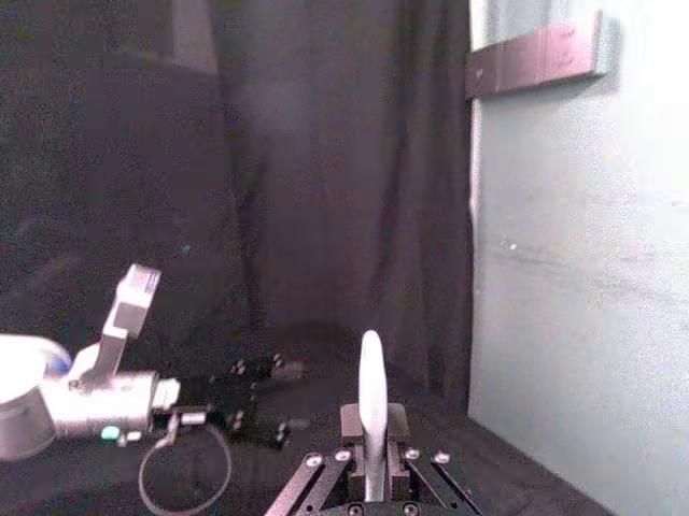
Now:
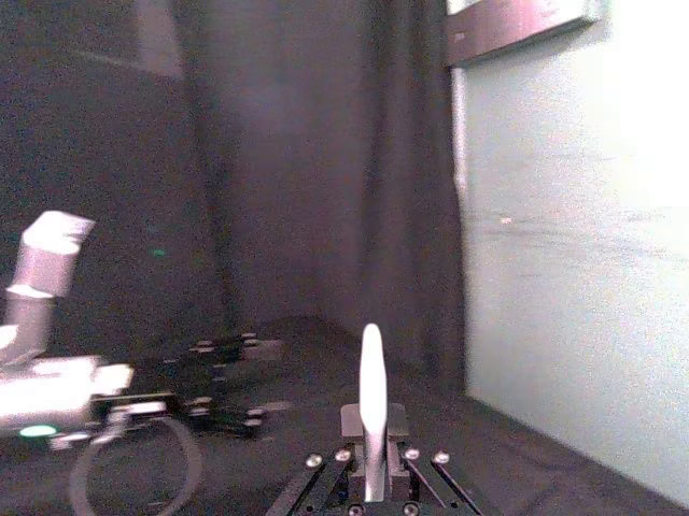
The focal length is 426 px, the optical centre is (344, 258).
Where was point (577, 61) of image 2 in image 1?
[587, 109]
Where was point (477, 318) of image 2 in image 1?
[481, 334]
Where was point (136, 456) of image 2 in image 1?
[176, 451]
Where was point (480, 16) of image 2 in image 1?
[500, 57]
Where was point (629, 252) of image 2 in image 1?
[623, 289]
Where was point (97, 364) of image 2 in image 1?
[155, 380]
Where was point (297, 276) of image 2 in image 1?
[316, 287]
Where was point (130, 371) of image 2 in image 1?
[179, 385]
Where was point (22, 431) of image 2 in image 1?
[99, 433]
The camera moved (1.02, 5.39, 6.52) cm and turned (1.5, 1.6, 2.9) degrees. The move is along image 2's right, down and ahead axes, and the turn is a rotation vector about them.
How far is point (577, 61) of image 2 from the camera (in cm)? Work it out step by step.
Match in image 1: (587, 109)
Lens distortion: small
Corrected for the turn = (587, 109) rotated by (-1.5, -1.6, -2.9) degrees = (562, 112)
Parallax in y = 112 - 61 = 51 px
Pixels from centre = 112 - 258 = -146 px
Depth = (focal length * move down - pixels from centre * move ahead) / parallax = (426 * 5.39 - (-146) * 6.52) / 51 = (2296.14 - (-951.92)) / 51 = 3248.06 / 51 = 63.7 cm
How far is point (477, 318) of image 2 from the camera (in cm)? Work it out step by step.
Match in image 1: (481, 334)
Lens distortion: small
Corrected for the turn = (481, 334) rotated by (-1.5, -1.6, -2.9) degrees = (473, 338)
Parallax in y = 338 - 318 = 20 px
Pixels from centre = 338 - 258 = 80 px
Depth = (focal length * move down - pixels from centre * move ahead) / parallax = (426 * 5.39 - 80 * 6.52) / 20 = (2296.14 - 521.6) / 20 = 1774.54 / 20 = 88.7 cm
